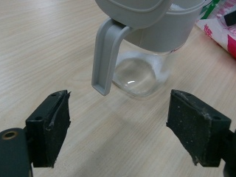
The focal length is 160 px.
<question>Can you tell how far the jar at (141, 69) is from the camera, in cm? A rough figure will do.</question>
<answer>about 24 cm</answer>
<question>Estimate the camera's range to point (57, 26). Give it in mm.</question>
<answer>about 291 mm</answer>
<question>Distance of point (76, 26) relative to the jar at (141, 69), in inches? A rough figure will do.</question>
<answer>about 6 in</answer>
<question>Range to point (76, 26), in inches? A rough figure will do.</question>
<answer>about 12 in</answer>
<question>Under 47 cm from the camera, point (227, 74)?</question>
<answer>yes</answer>
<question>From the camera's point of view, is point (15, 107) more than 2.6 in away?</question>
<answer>yes</answer>
